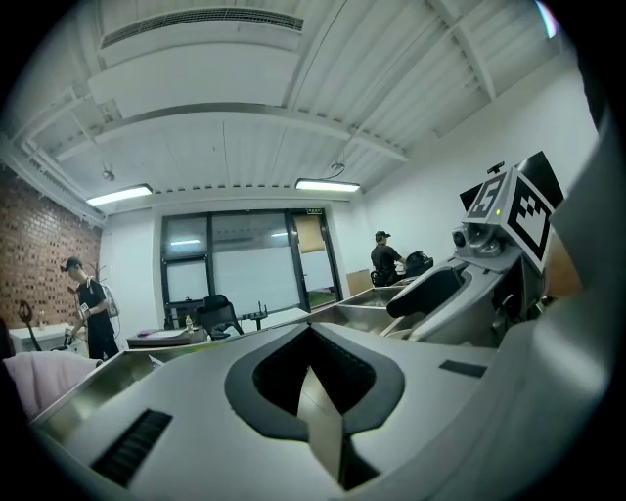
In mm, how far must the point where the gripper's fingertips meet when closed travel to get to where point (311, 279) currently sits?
3053

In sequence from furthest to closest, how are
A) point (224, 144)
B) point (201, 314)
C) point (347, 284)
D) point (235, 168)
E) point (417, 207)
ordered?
point (347, 284) > point (417, 207) > point (235, 168) > point (224, 144) > point (201, 314)

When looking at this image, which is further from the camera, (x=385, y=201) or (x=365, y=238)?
(x=365, y=238)

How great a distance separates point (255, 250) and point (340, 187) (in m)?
1.988

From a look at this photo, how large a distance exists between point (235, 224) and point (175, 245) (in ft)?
4.011

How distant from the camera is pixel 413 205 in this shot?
243.1 cm

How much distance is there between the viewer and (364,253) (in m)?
3.569

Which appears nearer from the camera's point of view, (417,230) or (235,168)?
(235,168)

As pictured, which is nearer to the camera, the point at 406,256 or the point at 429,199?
the point at 429,199

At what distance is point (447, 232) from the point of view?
6.429ft

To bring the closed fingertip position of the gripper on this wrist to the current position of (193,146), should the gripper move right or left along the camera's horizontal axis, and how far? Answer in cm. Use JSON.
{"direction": "left", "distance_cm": 154.2}

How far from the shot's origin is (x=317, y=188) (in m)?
2.268

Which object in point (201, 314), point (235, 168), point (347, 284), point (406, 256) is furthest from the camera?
point (347, 284)

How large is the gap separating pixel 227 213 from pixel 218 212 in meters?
0.180

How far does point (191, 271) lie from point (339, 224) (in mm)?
3280

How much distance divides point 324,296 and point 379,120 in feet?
10.941

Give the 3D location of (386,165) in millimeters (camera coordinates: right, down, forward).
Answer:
(1535, -1753, 2632)

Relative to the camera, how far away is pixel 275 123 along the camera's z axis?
1.278 meters

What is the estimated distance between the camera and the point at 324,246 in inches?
135.47

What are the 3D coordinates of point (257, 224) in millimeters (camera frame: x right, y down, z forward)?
(-1146, -535, 2943)

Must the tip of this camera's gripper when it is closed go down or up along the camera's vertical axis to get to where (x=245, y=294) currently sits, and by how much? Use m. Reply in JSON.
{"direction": "down", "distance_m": 0.765}

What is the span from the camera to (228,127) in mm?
1301

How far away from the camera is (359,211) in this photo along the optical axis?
3541 mm

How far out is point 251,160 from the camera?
1964mm

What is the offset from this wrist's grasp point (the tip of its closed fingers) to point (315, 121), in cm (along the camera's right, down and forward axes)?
(2.3, -155.3, 129.2)

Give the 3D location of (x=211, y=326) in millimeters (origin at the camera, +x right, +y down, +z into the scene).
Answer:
(-1125, 851, 1350)

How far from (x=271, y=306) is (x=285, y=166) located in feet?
8.412
